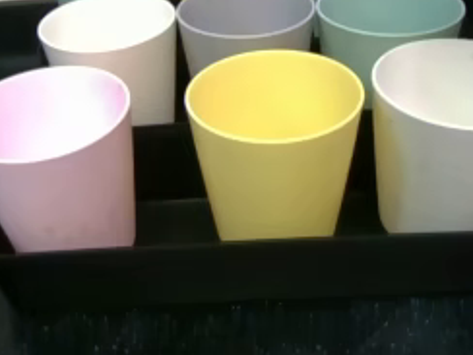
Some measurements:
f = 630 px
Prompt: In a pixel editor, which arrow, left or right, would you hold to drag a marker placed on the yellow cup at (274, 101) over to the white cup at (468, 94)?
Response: Right

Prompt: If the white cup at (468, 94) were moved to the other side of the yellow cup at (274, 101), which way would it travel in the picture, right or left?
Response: Left

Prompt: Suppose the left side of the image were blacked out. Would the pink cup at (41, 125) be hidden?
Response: Yes

